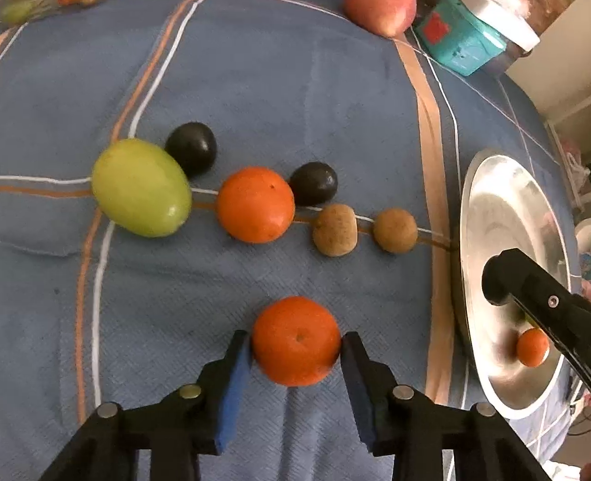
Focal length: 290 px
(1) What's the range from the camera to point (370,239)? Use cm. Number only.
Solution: 16.2
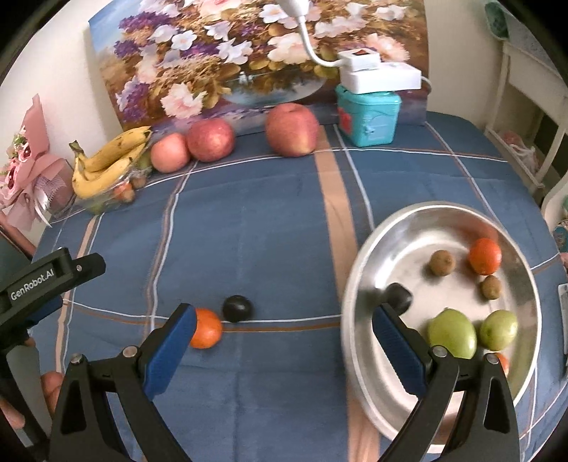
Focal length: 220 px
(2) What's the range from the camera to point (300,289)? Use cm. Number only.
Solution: 18.5
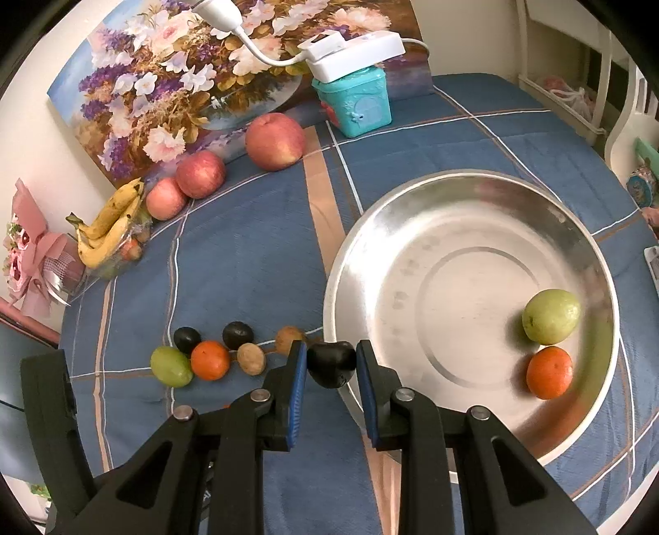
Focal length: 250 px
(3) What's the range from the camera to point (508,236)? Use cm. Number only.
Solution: 17.1
